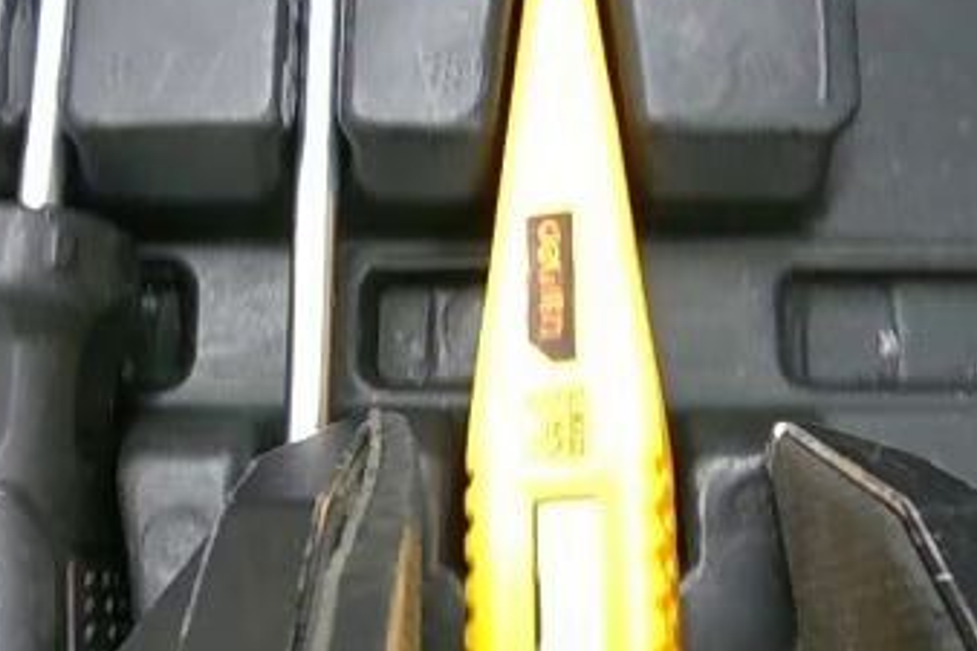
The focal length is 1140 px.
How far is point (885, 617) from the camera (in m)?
0.075
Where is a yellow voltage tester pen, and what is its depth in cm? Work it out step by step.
Position in the image: (562, 264)
Endpoints: (469, 457), (669, 457)
Size in the image = 669 - 469 = 200 px
True size: about 1.7 cm
Depth = focal length * true size / size in the image = 1140 * 1.7 / 200 = 9.7 cm
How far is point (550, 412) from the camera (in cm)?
9.5
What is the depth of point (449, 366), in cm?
11.2
